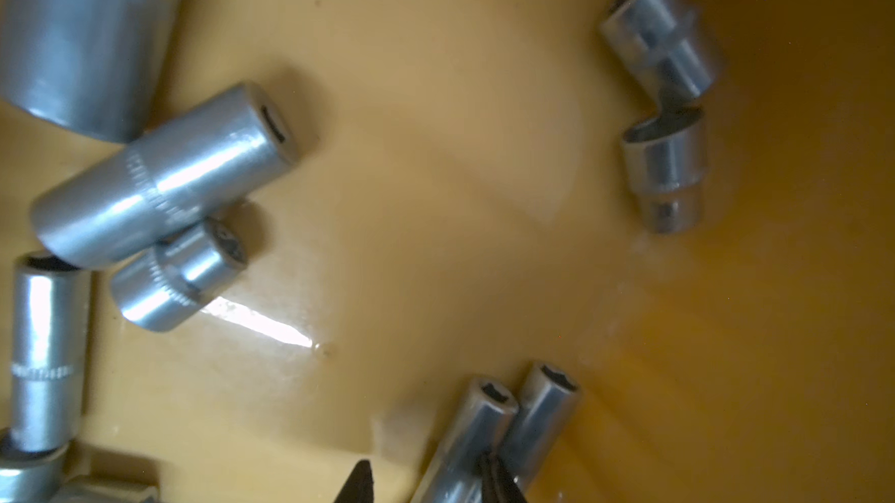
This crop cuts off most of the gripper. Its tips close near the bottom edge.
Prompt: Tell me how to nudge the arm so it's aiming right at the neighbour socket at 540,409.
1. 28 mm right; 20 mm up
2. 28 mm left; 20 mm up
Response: 1

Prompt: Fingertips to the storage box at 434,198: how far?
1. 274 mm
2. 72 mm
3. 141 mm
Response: 2

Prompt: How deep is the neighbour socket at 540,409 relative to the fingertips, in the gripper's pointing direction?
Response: 6 mm

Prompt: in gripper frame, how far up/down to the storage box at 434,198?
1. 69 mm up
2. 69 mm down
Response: 1

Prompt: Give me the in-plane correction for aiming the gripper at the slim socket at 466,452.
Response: 8 mm right; 9 mm up

